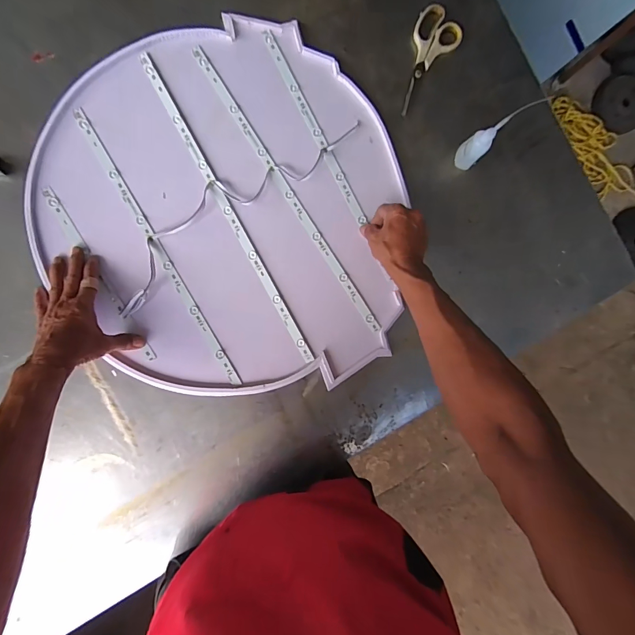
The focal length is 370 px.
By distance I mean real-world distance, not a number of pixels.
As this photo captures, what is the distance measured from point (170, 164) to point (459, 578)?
1.75m

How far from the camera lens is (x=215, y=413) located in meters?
0.55

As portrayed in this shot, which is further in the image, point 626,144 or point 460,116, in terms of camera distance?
point 626,144

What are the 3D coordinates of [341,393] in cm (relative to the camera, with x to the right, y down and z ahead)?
(3.7, 12.3, 58.5)

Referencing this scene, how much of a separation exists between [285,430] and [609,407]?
159.6 cm

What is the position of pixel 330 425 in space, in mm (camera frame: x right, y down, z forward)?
(19, 173, 576)

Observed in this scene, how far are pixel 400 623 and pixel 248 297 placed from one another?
1.409ft

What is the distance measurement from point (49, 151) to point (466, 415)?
0.65 m

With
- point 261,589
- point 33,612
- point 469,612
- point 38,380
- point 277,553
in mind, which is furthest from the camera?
point 469,612

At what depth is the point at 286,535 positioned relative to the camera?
343 mm

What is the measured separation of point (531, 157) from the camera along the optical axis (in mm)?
662

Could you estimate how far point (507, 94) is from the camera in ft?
2.22

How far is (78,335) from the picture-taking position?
44.6 cm

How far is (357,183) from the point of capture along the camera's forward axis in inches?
23.57

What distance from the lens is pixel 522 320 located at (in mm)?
658

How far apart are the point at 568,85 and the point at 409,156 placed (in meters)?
1.54

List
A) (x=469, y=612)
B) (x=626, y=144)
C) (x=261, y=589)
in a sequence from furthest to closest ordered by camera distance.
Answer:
(x=626, y=144)
(x=469, y=612)
(x=261, y=589)

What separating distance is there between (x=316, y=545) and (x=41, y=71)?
71.8 cm

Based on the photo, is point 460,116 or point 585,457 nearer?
point 460,116

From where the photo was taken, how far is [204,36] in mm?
566

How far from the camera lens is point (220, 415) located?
1.812ft

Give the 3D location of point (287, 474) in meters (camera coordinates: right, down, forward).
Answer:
(-0.048, 0.249, 0.564)
